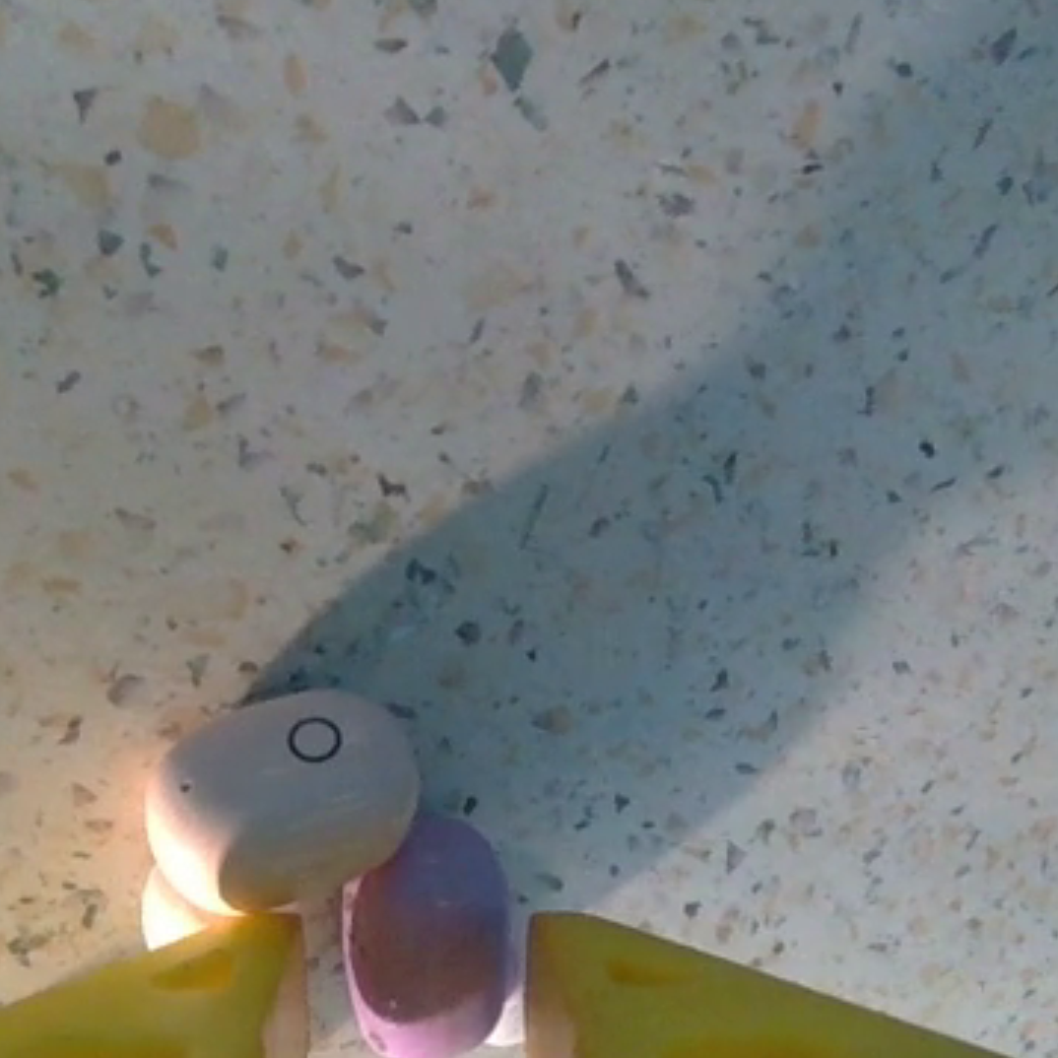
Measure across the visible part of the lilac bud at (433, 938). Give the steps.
Real span ≈ 1.4 cm
Opposite edges: (348, 947), (507, 932)
Span in pixels = sqrt((507 - 348)^2 + (947 - 932)^2) = 160 px
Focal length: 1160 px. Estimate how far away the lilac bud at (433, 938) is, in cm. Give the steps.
Depth = focal length * real span / span in pixels = 1160 * 1.4 / 160 = 10.2 cm
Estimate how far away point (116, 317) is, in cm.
8.3
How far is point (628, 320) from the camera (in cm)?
9.9
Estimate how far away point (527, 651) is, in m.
0.10
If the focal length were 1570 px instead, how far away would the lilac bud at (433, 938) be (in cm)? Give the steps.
Depth = focal length * real span / span in pixels = 1570 * 1.4 / 160 = 13.7 cm
